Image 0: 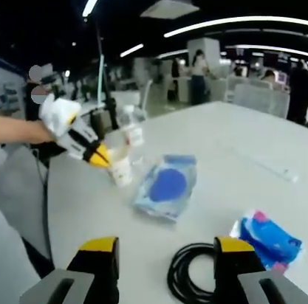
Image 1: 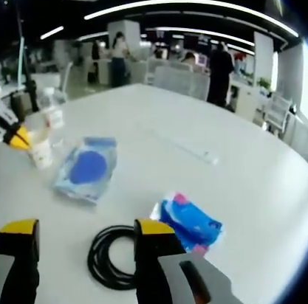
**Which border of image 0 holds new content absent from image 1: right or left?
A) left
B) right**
A) left

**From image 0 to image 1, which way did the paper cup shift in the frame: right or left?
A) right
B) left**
B) left

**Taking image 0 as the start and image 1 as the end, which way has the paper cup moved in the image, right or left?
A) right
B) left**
B) left

